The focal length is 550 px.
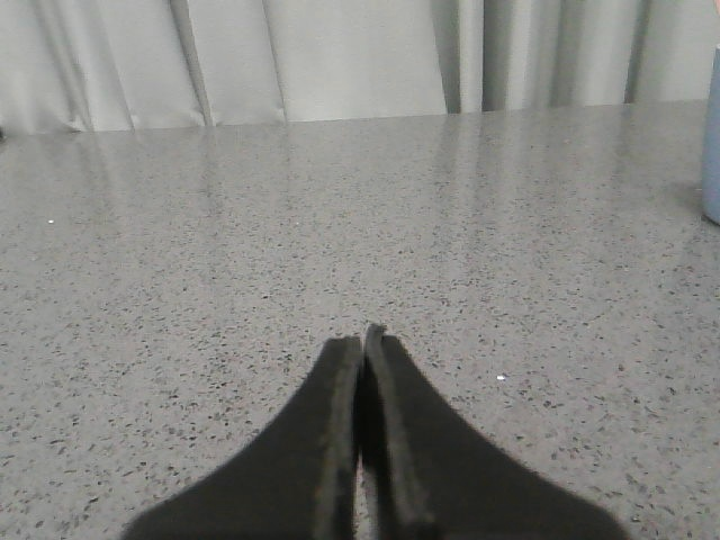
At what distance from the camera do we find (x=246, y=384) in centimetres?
23.3

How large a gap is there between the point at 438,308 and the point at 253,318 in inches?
3.68

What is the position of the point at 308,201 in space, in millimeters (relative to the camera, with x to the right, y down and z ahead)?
(-40, -33, 425)

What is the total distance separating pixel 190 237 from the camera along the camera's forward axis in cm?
37.4

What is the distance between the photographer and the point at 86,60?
0.638m

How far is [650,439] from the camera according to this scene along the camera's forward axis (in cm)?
19.6

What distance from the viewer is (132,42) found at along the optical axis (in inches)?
24.37

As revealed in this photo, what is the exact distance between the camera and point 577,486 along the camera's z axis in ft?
0.589

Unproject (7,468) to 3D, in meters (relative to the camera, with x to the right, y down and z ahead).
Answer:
(-0.126, 0.080, 0.198)

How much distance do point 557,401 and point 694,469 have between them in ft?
0.160

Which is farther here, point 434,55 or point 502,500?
point 434,55

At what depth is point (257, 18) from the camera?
2.020 ft

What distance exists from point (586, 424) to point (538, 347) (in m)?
0.048

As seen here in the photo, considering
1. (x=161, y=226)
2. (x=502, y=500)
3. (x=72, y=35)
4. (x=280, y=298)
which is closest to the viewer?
(x=502, y=500)

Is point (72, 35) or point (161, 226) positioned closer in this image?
point (161, 226)

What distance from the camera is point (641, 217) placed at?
0.368 meters

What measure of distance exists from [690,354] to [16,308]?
1.089 feet

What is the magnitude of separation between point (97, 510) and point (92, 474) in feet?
0.056

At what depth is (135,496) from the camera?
0.185 metres

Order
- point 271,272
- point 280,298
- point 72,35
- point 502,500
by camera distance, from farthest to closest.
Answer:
point 72,35 → point 271,272 → point 280,298 → point 502,500

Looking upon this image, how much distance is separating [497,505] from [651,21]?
2.501ft

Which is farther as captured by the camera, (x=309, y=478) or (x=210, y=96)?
(x=210, y=96)

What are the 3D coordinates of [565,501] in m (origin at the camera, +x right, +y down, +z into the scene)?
(0.022, 0.028, 0.061)
